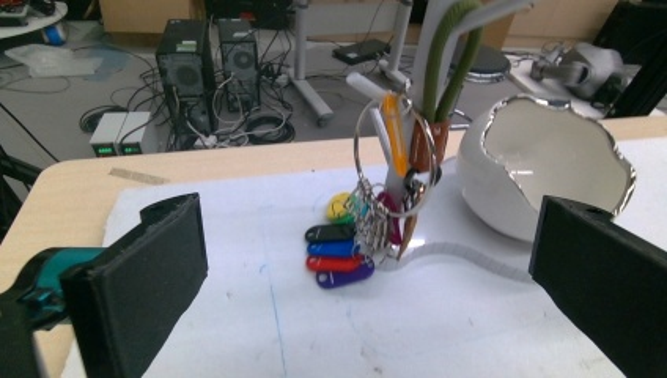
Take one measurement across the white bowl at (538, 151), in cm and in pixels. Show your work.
Real size ≈ 13.7 cm
Edge pixels: (463, 186), (614, 141)
Apparent size = sqrt((614 - 463)^2 + (186 - 141)^2) = 158 px
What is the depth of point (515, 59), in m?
2.52
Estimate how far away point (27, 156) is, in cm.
132.3
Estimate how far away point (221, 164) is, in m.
0.40
